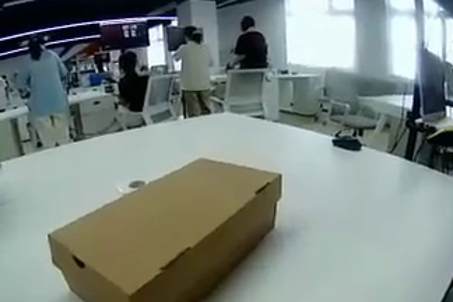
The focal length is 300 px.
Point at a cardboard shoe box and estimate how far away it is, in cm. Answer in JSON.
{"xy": [143, 257], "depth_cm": 27.1}
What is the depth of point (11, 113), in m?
2.80
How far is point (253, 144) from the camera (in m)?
0.89
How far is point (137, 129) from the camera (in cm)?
118.5
